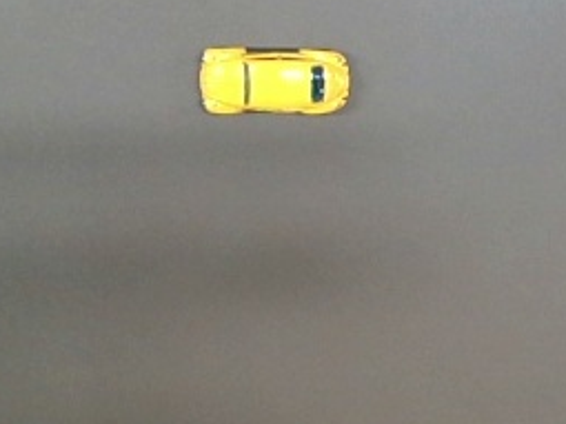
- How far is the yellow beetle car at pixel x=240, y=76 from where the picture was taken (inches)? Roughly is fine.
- 23 in or so.
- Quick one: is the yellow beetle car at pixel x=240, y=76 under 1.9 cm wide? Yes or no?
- no
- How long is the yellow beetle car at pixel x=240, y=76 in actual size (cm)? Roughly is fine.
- Somewhere around 10 cm.
